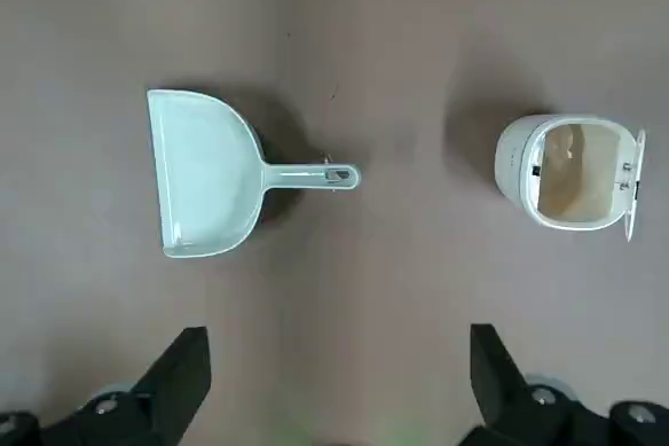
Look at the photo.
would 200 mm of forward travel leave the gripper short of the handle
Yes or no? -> yes
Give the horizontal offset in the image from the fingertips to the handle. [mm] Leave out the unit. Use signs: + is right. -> -59
